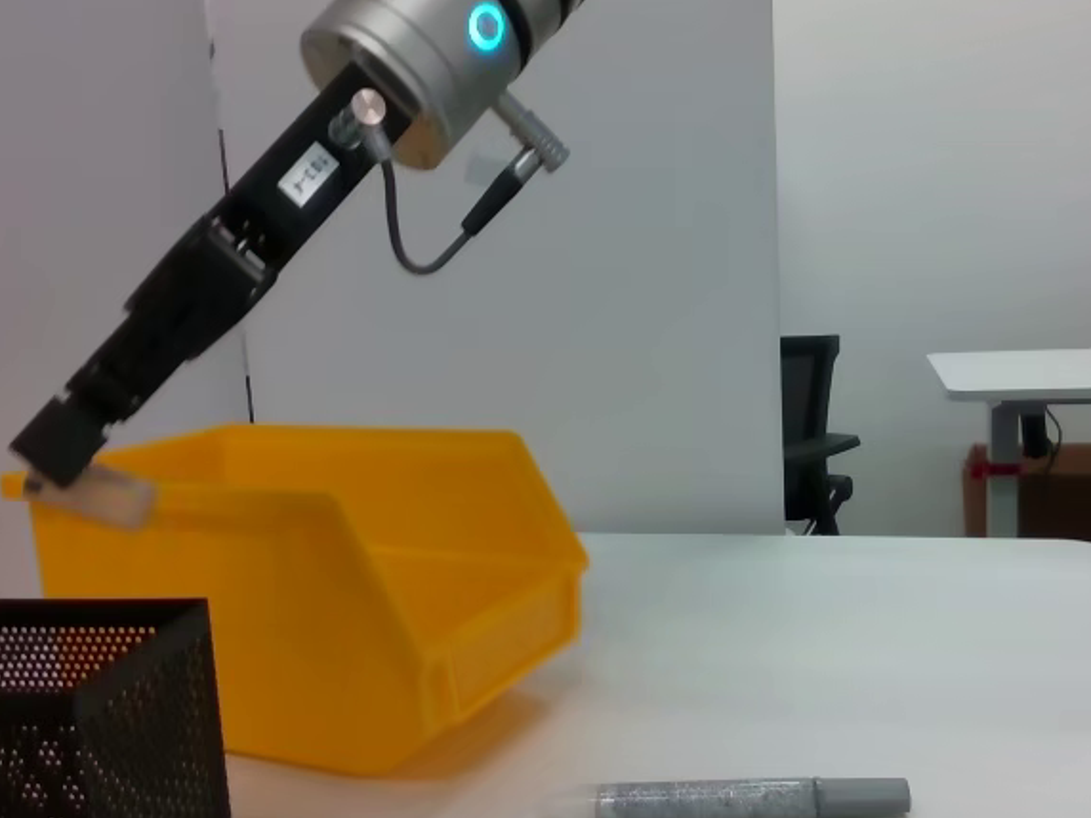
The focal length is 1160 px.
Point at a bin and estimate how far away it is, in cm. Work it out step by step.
Location: (445, 584)
Opposite edges: (46, 594), (576, 607)
Size in pixels = sqrt((576 - 46)^2 + (607 - 594)^2) = 530 px
Physical size ≈ 23.1 cm
Distance = focal length * physical size / size in pixels = 1160 * 23.1 / 530 = 50.6 cm
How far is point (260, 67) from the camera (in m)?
0.836
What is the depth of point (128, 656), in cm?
29.8
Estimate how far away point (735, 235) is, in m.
0.792
